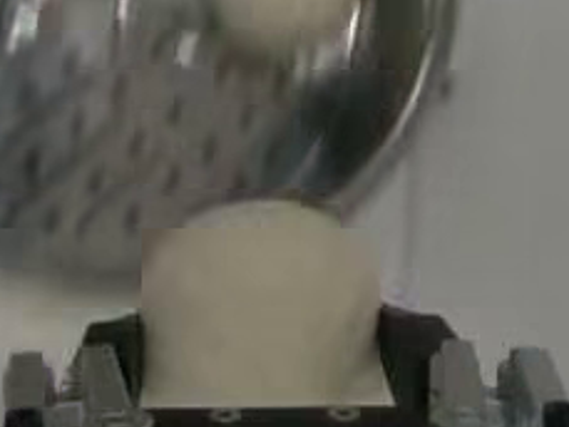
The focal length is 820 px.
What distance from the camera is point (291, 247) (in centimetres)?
22.9

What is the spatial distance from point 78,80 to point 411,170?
31.1cm

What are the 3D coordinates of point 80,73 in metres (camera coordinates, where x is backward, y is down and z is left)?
(-0.346, -0.061, 0.088)

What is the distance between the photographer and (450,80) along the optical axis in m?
0.618

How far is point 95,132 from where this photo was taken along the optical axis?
1.143 feet

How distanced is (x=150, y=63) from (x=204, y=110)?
3.3 cm

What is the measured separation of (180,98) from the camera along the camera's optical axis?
0.368 metres

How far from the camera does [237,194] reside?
1.241 feet

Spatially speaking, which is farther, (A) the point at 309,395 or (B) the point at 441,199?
(B) the point at 441,199

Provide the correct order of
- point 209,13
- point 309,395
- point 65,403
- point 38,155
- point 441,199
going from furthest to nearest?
point 441,199, point 209,13, point 38,155, point 309,395, point 65,403

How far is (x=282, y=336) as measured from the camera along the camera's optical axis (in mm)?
216

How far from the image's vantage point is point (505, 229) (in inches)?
24.90

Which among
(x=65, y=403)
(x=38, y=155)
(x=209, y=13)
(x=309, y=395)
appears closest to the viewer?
(x=65, y=403)

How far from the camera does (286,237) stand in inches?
9.06

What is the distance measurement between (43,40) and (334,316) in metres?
0.191

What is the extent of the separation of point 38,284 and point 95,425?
0.126 m

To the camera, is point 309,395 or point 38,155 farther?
point 38,155

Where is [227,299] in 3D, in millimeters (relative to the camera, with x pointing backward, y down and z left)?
(-219, 22, 16)

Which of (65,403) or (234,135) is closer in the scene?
(65,403)

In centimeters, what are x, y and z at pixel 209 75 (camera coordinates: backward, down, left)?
(-37.5, -6.4, 3.5)

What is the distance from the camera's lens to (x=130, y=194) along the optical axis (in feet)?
1.170

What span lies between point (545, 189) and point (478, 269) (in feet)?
0.298

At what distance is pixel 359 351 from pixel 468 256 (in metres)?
0.407
